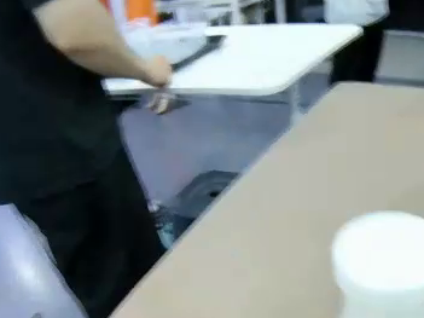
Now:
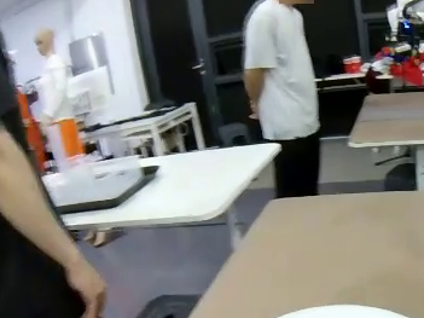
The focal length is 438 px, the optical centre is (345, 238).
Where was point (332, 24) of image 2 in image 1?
out of view
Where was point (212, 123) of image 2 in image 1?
[296, 4]
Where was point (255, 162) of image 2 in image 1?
[330, 43]
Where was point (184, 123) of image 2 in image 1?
[267, 0]
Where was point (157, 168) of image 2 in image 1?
[223, 38]
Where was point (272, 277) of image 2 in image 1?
[320, 166]
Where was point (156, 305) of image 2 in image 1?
[204, 180]
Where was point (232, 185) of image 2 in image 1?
[299, 62]
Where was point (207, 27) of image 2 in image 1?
out of view
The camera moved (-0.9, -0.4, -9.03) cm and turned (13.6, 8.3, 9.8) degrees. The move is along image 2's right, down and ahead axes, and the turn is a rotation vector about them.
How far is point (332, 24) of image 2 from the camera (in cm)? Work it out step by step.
Match in image 1: out of view, so can't triangulate
Depth: about 398.0 cm
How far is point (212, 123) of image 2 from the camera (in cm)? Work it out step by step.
Match in image 1: (296, 4)
Lens distortion: too large to triangulate
Depth: about 457.9 cm
